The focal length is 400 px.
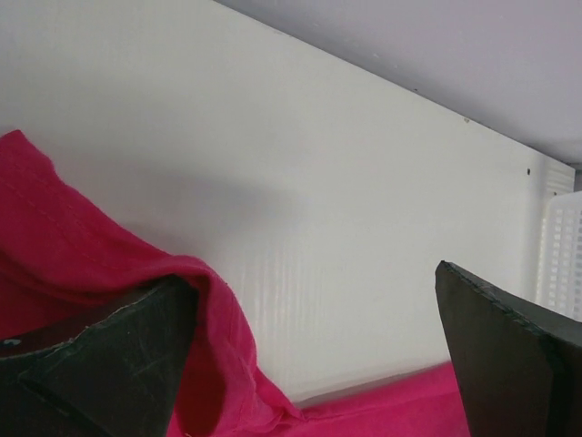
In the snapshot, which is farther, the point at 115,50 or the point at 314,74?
the point at 314,74

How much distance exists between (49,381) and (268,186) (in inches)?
5.70

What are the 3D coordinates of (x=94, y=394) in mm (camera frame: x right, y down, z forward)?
(-40, 36, 83)

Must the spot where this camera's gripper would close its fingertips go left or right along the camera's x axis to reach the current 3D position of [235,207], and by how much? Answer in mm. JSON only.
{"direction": "left", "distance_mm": 35}

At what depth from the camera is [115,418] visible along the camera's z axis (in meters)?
0.091

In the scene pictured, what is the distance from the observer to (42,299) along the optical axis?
0.453ft

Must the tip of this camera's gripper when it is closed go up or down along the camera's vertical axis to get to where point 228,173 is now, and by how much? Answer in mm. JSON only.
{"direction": "up", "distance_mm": 41}

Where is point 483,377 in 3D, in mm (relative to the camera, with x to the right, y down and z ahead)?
(51, 43, 102)

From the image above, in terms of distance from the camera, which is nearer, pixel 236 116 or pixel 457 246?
pixel 236 116

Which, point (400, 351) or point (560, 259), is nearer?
point (400, 351)

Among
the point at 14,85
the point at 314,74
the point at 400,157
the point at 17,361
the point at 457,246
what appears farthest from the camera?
the point at 457,246

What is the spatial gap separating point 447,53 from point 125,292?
0.210 m

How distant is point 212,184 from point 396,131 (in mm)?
148

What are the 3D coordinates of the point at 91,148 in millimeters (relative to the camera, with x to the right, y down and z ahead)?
(-73, -25, 151)

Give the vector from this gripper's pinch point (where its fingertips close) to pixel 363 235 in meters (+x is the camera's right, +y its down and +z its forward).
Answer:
(0.038, -0.009, 0.109)

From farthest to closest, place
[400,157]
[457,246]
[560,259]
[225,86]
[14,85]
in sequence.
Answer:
[560,259] > [457,246] > [400,157] > [225,86] > [14,85]

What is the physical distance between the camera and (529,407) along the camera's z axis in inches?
3.09

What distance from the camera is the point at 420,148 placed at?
0.969ft

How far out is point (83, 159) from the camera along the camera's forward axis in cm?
14.9

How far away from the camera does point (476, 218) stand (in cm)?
37.2

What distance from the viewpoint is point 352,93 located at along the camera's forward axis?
24.0 centimetres

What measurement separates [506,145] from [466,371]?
1.151 feet

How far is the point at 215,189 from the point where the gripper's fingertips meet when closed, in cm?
6.6

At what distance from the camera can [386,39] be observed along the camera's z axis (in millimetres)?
217

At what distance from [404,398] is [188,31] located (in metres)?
0.274

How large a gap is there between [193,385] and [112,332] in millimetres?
85

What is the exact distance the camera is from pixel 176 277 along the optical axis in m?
0.130
